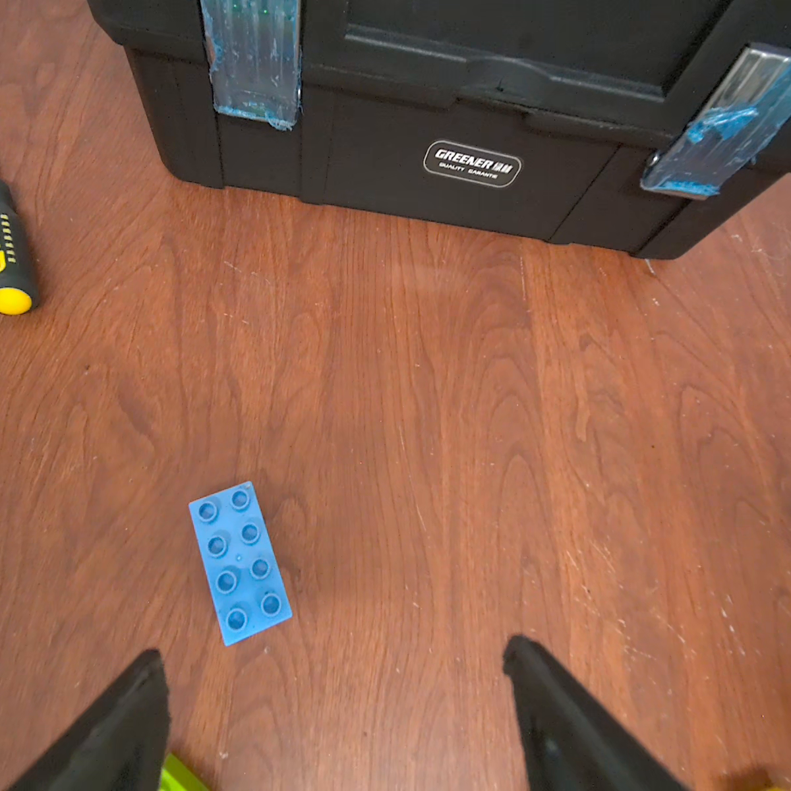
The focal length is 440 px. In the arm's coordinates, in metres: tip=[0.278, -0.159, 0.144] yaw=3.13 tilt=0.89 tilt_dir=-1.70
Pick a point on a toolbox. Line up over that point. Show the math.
Toolbox: at (476, 137)
Where the gripper would land: (307, 628)
Offset right in the image ≈ 0.080 m
Offset up in the image ≈ 0.234 m
Image right, in the arm's axes = (cos(yaw), sin(yaw)) = (cos(3.13), sin(3.13)) = (-1.000, 0.012)
Image up, in the arm's axes = (-sin(yaw), cos(yaw)) = (-0.012, -1.000)
Move = offset right × image right + offset up × image up = 0.080 × (-1.000, 0.012) + 0.234 × (-0.012, -1.000) = (-0.083, -0.233) m
Target = tip + move = (0.278, -0.159) + (-0.083, -0.233) = (0.195, -0.392) m
Length of the move = √((-0.083)² + (-0.233)²) = 0.247 m
Lined up before moving (within 0.02 m)? 0.247 ≥ 0.02, so no
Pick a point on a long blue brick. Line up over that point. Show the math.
Long blue brick: at (240, 562)
Where the gripper would land: (307, 628)
Offset right in the image ≈ -0.033 m
Offset up in the image ≈ 0.027 m
Image right, in the arm's axes = (cos(yaw), sin(yaw)) = (cos(3.13), sin(3.13)) = (-1.000, 0.012)
Image up, in the arm's axes = (-sin(yaw), cos(yaw)) = (-0.012, -1.000)
Move = offset right × image right + offset up × image up = -0.033 × (-1.000, 0.012) + 0.027 × (-0.012, -1.000) = (0.033, -0.027) m
Target = tip + move = (0.278, -0.159) + (0.033, -0.027) = (0.311, -0.186) m
Length of the move = √(0.033² + (-0.027)²) = 0.043 m
Lined up before moving (within 0.02 m)? 0.043 ≥ 0.02, so no
